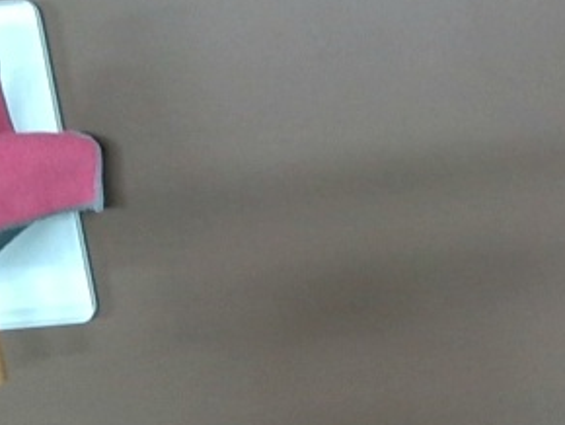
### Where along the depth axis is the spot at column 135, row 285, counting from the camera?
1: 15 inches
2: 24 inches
2

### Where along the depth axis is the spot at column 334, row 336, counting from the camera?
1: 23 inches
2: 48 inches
1

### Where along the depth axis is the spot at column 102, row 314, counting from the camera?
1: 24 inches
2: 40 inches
1

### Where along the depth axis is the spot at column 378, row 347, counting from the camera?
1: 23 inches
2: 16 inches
1

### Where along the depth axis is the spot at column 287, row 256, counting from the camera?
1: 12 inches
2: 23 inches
2

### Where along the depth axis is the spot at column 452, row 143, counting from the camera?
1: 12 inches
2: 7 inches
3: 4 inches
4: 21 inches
4

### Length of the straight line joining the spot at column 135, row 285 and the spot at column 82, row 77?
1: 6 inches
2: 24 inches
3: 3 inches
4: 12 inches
1

